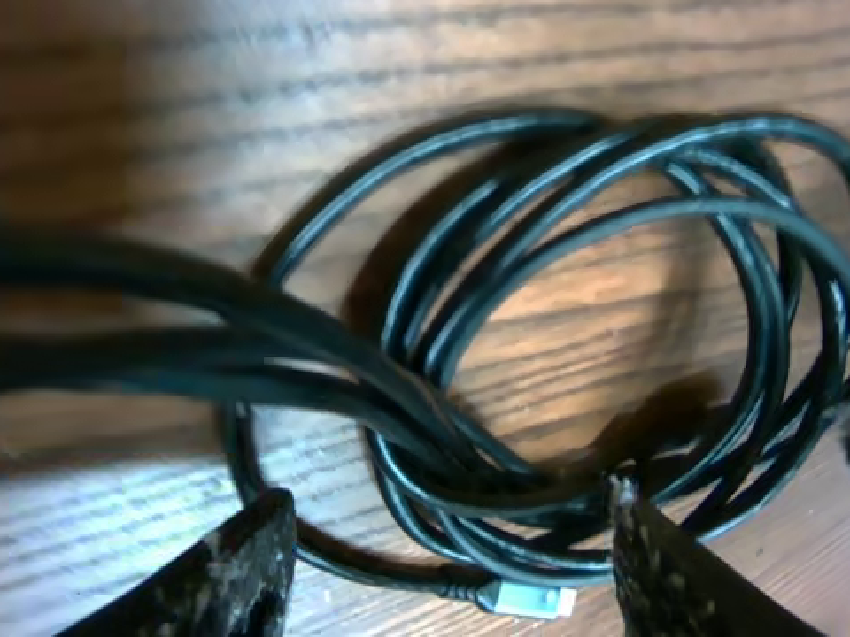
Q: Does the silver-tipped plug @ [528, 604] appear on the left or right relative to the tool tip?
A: right
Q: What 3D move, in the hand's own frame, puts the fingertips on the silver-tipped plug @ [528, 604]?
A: right 0.017m, then down 0.056m, then forward 0.028m
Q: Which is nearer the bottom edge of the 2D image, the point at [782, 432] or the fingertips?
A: the fingertips
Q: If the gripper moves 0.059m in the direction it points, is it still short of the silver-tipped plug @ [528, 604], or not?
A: nope
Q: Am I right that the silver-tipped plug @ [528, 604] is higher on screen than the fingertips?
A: nope
